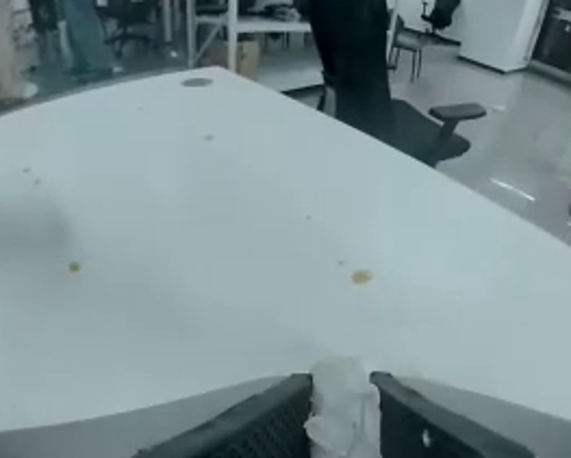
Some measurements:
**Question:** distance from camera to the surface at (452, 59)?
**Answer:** 498.5 cm.

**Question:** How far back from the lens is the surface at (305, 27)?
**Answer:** 229.4 cm.

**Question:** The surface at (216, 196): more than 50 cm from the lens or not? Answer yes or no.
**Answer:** No.

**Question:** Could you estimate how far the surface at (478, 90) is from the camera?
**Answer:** 363.2 cm.

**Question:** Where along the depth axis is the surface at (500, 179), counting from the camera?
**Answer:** 192.6 cm.

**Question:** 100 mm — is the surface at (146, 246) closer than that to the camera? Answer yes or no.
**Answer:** No.

